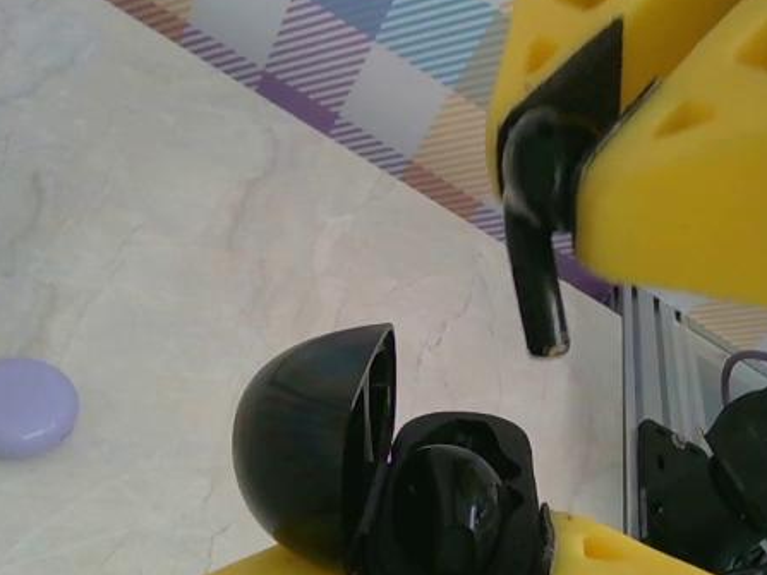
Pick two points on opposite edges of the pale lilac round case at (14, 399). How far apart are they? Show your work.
Physical span: about 4.7 cm
Endpoints: (14, 359), (14, 459)
Apparent span = 459 - 359 = 100 px
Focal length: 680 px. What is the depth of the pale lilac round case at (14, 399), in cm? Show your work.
Distance = focal length * physical span / apparent span = 680 * 4.7 / 100 = 32.0 cm
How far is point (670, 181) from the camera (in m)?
0.07
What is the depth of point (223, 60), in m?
0.70
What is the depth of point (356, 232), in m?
0.56
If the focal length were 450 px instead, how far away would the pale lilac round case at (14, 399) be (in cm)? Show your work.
Distance = focal length * physical span / apparent span = 450 * 4.7 / 100 = 21.1 cm
